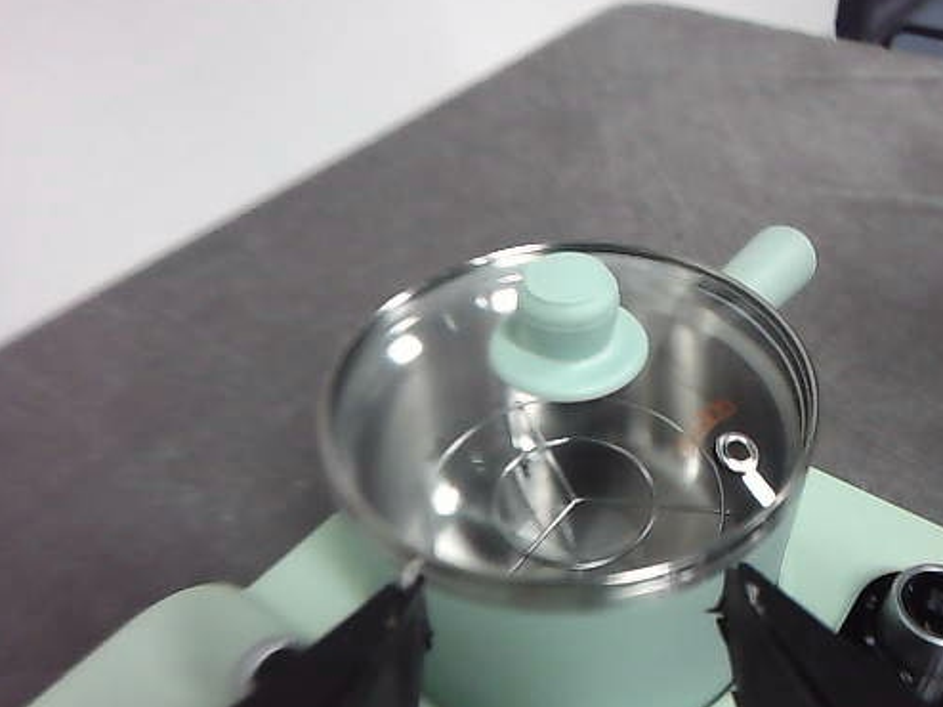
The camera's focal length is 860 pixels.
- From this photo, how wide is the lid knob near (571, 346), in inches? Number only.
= 1.6
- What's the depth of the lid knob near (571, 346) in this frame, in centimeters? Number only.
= 25.4
